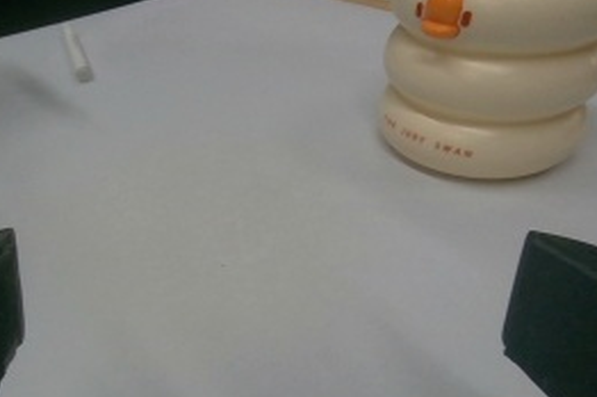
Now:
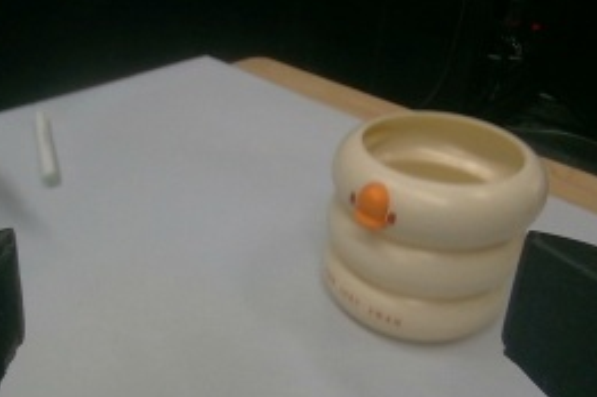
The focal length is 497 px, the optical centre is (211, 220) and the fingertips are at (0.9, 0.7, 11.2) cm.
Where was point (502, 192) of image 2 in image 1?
out of view
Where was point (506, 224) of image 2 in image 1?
out of view
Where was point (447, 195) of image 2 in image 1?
out of view
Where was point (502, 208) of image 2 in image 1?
out of view
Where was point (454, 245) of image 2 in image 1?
[537, 49]
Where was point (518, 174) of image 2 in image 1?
out of view
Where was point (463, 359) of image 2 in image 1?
[543, 195]
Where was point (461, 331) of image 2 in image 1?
[541, 165]
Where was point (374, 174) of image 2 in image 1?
out of view
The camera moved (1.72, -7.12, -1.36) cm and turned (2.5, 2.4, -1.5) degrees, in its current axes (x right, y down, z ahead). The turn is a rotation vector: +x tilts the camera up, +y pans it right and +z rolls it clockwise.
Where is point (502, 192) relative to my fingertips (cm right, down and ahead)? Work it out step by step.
In image 1: out of view, so can't triangulate
Depth by eye ~ 21.9 cm
Right of the camera ~ 13.0 cm
Down from the camera ~ -1.2 cm
Offset = (right, down, depth) - fingertips = (13.0, -1.2, 21.9) - (0.9, 0.7, 11.2) = (12.1, -1.9, 10.7) cm
Between the fingers? no
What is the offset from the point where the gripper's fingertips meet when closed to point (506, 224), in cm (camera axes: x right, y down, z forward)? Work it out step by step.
In image 1: out of view, so can't triangulate
Depth by eye ~ 22.2 cm
Right of the camera = (x - centre x) * depth / focal length = (506 - 211) * 22.2 / 497 = 13.2 cm
Down from the camera = (y - centre y) * depth / focal length = (224 - 220) * 22.2 / 497 = 0.2 cm
Offset = (right, down, depth) - fingertips = (13.2, 0.2, 22.2) - (0.9, 0.7, 11.2) = (12.3, -0.5, 11.0) cm
Between the fingers? no
